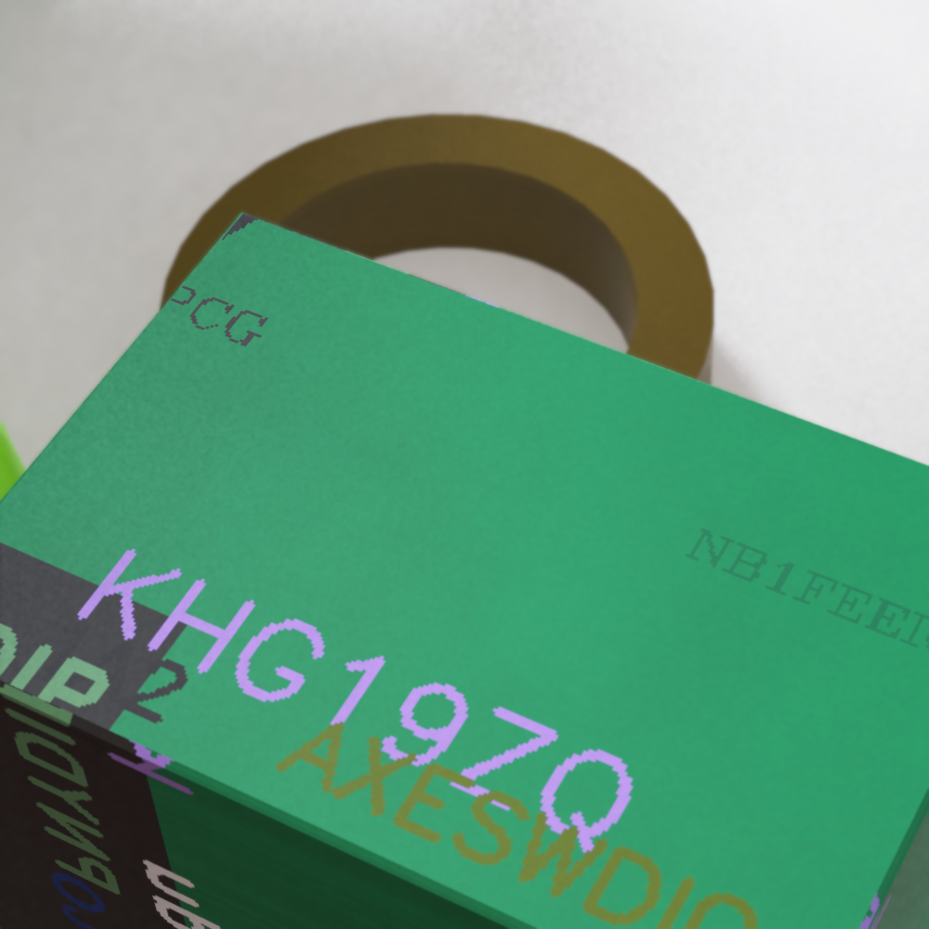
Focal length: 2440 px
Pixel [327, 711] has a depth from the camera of 9.4 in.
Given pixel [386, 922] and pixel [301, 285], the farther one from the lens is pixel [301, 285].
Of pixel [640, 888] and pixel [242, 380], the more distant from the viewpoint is pixel [242, 380].
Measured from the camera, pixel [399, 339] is 10.6 in away.
